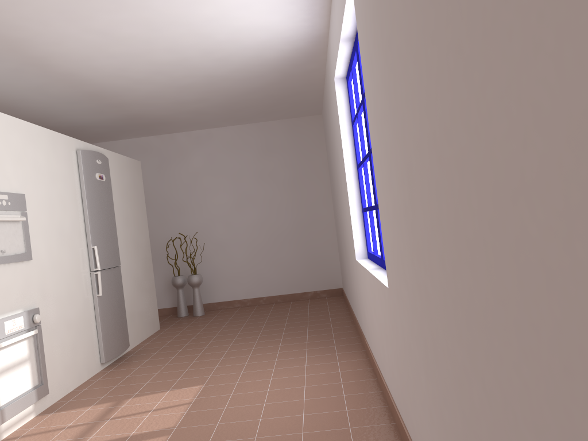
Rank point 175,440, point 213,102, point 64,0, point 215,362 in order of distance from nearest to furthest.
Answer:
1. point 175,440
2. point 64,0
3. point 215,362
4. point 213,102

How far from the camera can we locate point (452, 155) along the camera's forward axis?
1.05 m

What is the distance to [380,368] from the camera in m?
3.05

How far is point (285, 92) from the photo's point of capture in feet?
18.4

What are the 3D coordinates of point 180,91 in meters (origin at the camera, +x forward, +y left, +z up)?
(5.08, 1.13, 1.29)

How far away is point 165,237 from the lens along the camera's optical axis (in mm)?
7078

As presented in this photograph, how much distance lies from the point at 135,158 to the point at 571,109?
7.03m

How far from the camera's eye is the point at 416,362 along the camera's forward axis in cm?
178

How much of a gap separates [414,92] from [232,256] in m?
5.90

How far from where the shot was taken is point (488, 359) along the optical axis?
3.17 feet

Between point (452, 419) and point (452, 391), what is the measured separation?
10 centimetres

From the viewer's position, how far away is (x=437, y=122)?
3.71 ft

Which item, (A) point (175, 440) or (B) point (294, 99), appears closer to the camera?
(A) point (175, 440)

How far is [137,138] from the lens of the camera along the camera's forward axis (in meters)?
7.10

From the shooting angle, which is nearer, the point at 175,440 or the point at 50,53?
the point at 175,440

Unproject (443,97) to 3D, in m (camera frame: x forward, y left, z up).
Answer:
(1.07, -0.31, 0.26)

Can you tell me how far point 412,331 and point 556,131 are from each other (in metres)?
1.29

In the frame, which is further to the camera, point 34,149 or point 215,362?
point 215,362

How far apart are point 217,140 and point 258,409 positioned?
472cm

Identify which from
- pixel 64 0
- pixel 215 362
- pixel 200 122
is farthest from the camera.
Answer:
pixel 200 122

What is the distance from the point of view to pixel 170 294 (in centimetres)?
707

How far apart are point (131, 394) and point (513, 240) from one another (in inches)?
132

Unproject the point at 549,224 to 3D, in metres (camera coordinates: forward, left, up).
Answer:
(0.65, -0.33, -0.01)
